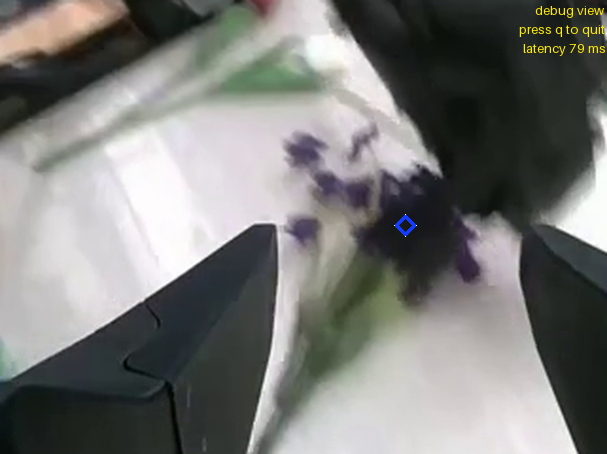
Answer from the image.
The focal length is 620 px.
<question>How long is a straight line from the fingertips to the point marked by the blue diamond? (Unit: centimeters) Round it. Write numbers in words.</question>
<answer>Thirty-eight centimetres</answer>
